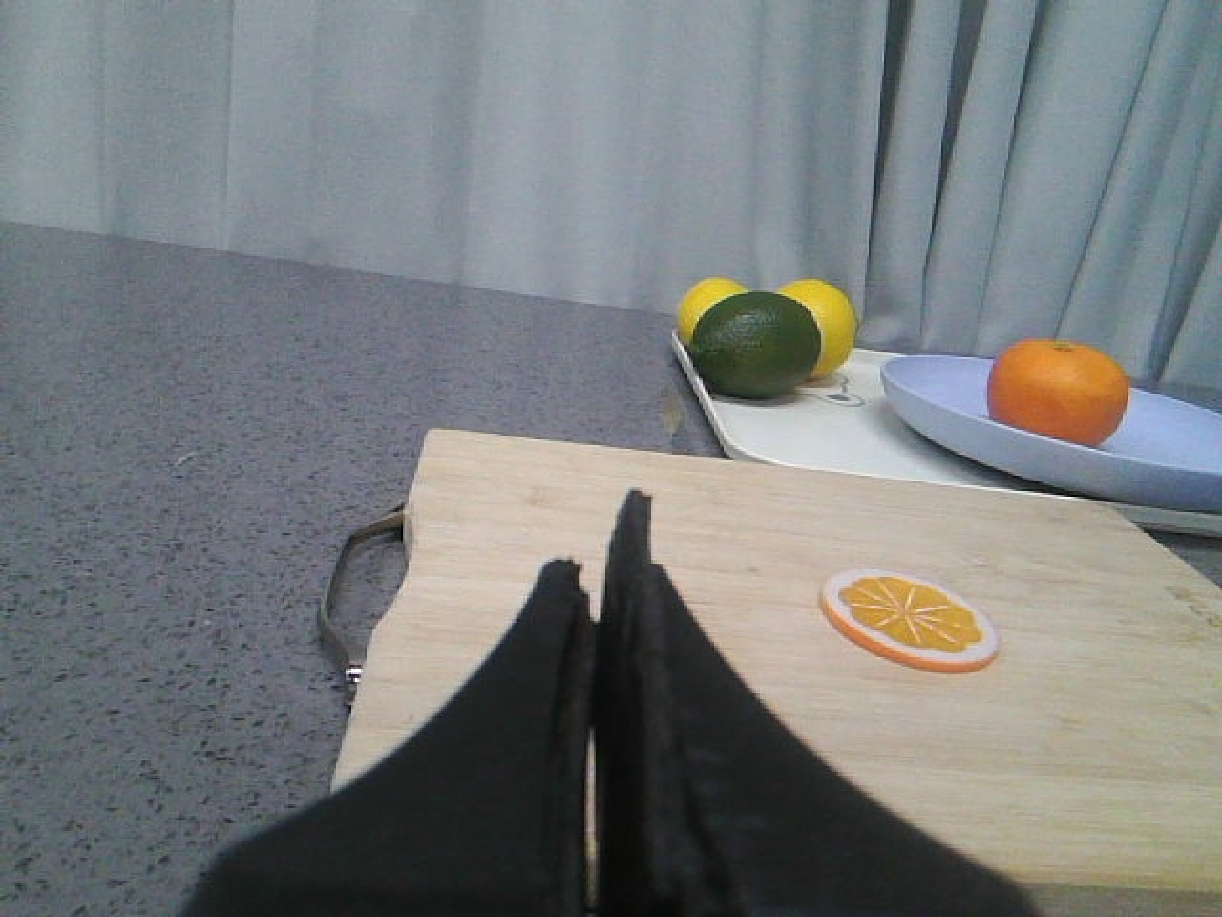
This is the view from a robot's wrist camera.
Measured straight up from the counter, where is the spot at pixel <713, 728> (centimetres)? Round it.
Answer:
About 12cm
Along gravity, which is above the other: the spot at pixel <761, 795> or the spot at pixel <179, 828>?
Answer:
The spot at pixel <761, 795>
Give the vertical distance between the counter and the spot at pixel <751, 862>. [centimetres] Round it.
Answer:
About 12cm
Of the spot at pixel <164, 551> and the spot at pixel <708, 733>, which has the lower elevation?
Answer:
The spot at pixel <164, 551>
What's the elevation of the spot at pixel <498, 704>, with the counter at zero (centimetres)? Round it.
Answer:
About 11cm
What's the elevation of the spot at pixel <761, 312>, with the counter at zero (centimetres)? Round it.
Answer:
About 6cm
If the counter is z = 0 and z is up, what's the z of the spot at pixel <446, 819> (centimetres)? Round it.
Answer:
About 12cm
